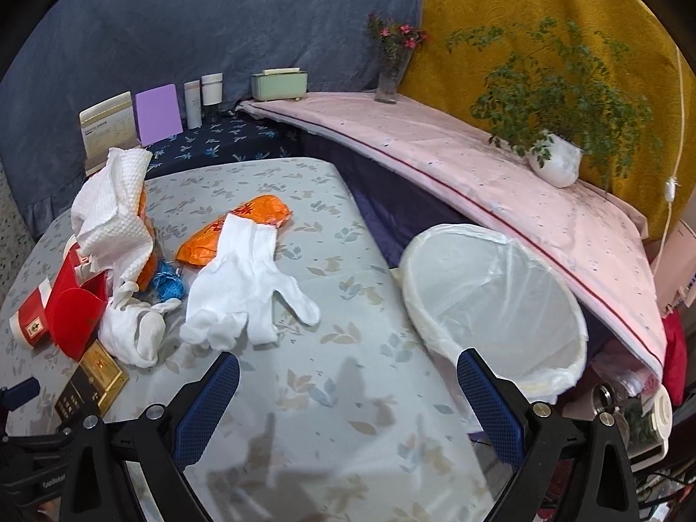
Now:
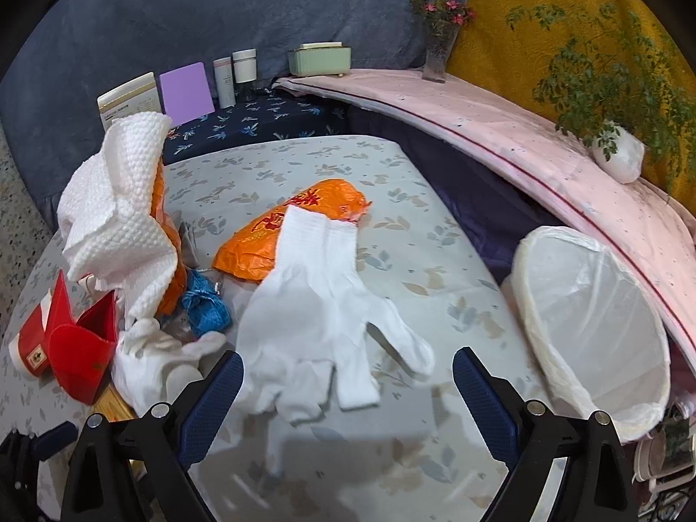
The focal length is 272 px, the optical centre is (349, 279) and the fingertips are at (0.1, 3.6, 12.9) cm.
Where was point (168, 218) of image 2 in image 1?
[147, 220]
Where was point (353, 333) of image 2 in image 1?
[263, 297]
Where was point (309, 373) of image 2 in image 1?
[231, 320]
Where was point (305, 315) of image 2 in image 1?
[233, 285]
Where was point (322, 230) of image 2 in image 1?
[250, 231]
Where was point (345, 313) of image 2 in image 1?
[260, 285]
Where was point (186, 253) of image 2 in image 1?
[157, 249]
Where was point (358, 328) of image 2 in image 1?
[267, 293]
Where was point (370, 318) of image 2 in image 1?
[276, 287]
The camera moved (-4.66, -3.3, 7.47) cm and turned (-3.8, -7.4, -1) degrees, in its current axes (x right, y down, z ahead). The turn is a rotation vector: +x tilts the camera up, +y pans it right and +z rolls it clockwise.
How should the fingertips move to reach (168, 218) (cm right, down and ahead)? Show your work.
Match in image 1: (147, 220)
Lens distortion: too large to triangulate
Depth by eye ≈ 13.6 cm
Right of the camera ≈ -11.1 cm
Down from the camera ≈ -3.8 cm
From the fingertips = (right, down, depth) − fingertips = (-11.1, -3.8, 13.6) − (0.1, 3.6, 12.9) = (-11.2, -7.4, 0.7) cm
Would the fingertips close on that exact spot? no
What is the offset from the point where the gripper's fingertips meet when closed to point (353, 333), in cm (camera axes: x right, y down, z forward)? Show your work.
Match in image 1: (263, 297)
Lens distortion: small
With the camera's turn undone = (263, 297) rotated by (3.8, 7.4, 1) degrees = (300, 277)
Shift in y = 277 − 333 = -56 px
Pixels from centre = 277 − 279 = -2 px
Depth = (focal length × move down − pixels from centre × move ahead) / shift = (272 × (-3.3) − (-2) × 7.47) / (-56) = (-897.6 − (-14.94)) / (-56) = -882.66 / (-56) = 15.8 cm
Right of the camera = (x − centre x) × depth / focal length = (353 − 349) × 15.8 / 272 = 0.2 cm
Down from the camera = (y − centre y) × depth / focal length = (333 − 279) × 15.8 / 272 = 3.1 cm
From the fingertips = (right, down, depth) − fingertips = (0.2, 3.1, 15.8) − (0.1, 3.6, 12.9) = (0.1, -0.5, 2.9) cm
Would the fingertips close on that exact spot? no
